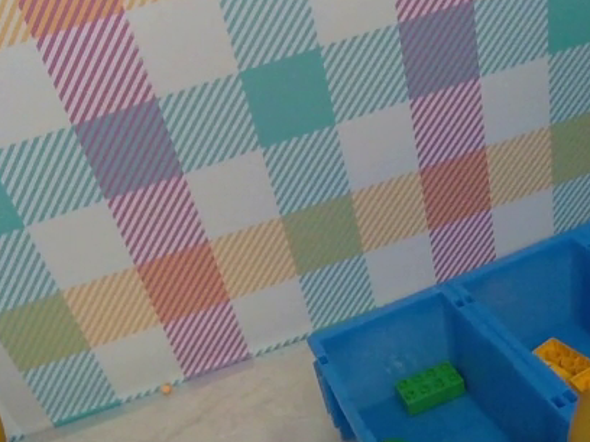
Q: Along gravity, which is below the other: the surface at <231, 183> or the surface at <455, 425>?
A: surface at <455, 425>
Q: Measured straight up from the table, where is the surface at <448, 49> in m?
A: 0.292
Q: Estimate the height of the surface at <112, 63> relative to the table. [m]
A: 0.384
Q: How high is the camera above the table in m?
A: 0.490
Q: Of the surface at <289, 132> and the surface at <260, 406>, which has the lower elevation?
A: surface at <260, 406>
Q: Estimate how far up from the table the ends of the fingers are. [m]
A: 0.415
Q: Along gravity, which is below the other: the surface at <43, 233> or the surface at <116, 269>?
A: surface at <116, 269>
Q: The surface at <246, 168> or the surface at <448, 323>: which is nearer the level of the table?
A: surface at <448, 323>
